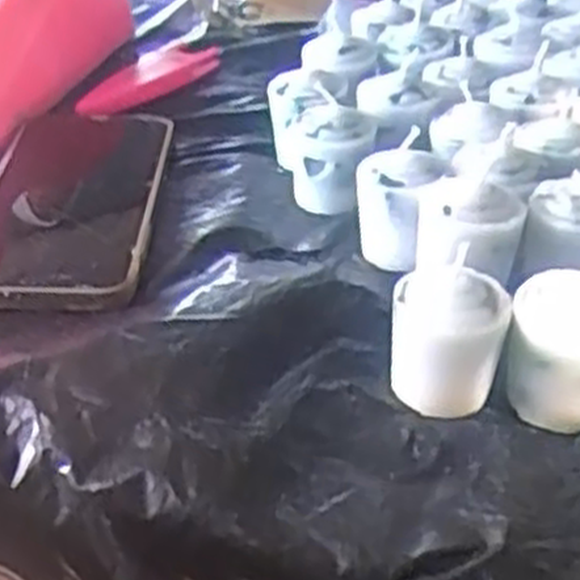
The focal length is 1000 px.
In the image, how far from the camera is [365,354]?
0.354 m

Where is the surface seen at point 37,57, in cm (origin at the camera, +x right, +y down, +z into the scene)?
(-13.1, -12.1, 51.0)

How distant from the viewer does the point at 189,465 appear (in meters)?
0.314

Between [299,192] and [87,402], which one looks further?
[299,192]

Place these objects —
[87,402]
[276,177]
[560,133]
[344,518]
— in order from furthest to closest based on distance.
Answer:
[276,177], [560,133], [87,402], [344,518]

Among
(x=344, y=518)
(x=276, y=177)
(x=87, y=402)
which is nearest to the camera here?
(x=344, y=518)

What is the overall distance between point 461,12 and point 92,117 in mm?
194

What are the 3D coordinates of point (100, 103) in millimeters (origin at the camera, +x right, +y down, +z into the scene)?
(-98, -96, 509)

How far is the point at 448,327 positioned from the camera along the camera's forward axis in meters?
0.316

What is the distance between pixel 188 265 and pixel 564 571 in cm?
19.0

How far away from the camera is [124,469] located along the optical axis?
0.312 m

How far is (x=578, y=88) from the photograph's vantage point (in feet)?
1.462

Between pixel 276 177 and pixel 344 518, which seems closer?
pixel 344 518

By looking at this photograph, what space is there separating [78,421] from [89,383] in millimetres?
17

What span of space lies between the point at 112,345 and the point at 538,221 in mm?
160

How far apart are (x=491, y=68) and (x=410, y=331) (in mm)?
185

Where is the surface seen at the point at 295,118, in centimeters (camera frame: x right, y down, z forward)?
(0.3, -7.6, 44.2)

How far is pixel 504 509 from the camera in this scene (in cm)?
30.3

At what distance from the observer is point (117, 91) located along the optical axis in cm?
52.4

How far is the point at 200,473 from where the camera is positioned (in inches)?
12.28

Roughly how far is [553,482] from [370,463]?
2.21 inches

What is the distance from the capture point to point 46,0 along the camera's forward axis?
529mm

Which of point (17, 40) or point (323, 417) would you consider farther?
point (17, 40)
